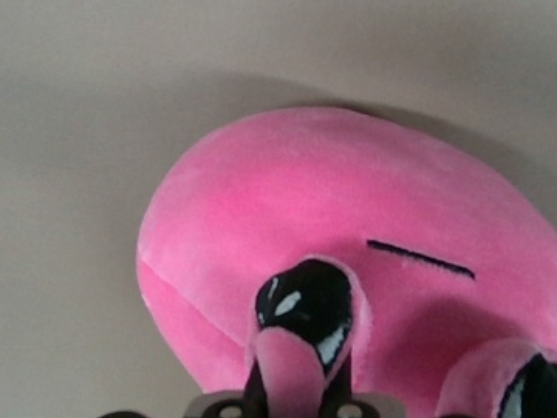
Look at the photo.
**Question:** Which sits further from the lens, the surface at (62, 305) or the surface at (181, 313)? Reply in plain English.
**Answer:** The surface at (62, 305) sits farther back.

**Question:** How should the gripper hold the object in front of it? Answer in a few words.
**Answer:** Squeeze gently; it's soft fabric

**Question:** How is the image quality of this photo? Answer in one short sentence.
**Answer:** The photo is a little soft and grainy, with muted lighting and soft shadows.

**Question:** Report the depth value at the surface at (237, 243). Answer in centimeters. Round it. Reply in plain English.
**Answer:** The surface at (237, 243) sits about 19 cm away.

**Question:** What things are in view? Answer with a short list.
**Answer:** Pink plush toy, dark gripper parts, plain greyish surface

**Question:** Which one is more in the foreground, the pink toy at (353, 195) or the surface at (498, 45)? Reply in plain English.
**Answer:** Should be the pink toy at (353, 195).

**Question:** Please identify which of the surface at (554, 294) and the surface at (420, 109) is nearest the camera. Reply in plain English.
**Answer:** It's the surface at (554, 294).

